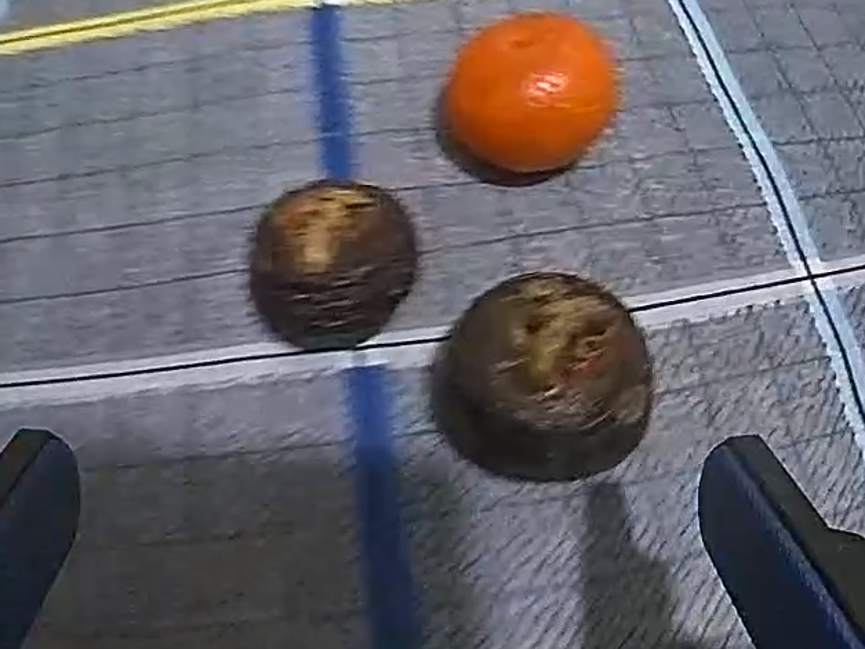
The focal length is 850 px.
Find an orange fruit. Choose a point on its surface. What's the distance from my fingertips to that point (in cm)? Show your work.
Where the fingertips would meet: pixel (383, 426), depth ≈ 13.1 cm
Orange fruit: pixel (531, 90), depth ≈ 17.6 cm
Ahead = object depth − fingertip depth = 17.6 − 13.1 = 4.5 cm
Right of the fingertips ≈ 3.1 cm
Down from the fingertips ≈ -5.9 cm
Straight-line distance = √(ahead² + right² + down²) = √(4.5² + 3.1² + (-5.9)²) = 8.0 cm
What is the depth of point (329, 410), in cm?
16.3
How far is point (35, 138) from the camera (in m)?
0.207
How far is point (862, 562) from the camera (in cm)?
7.5
